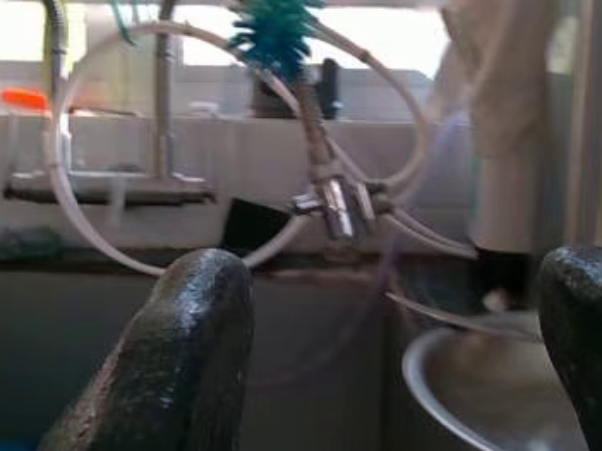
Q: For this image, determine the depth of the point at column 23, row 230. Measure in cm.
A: The point at column 23, row 230 sits 64.2 centimeters from the camera.
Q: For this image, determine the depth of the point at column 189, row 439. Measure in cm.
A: The point at column 189, row 439 sits 6.1 centimeters from the camera.
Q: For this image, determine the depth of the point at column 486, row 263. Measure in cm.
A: The point at column 486, row 263 sits 56.2 centimeters from the camera.
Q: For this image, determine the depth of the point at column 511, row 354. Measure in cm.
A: The point at column 511, row 354 sits 32.6 centimeters from the camera.
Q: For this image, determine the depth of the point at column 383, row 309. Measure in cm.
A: The point at column 383, row 309 sits 60.0 centimeters from the camera.
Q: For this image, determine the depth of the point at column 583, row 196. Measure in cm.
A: The point at column 583, row 196 sits 36.8 centimeters from the camera.
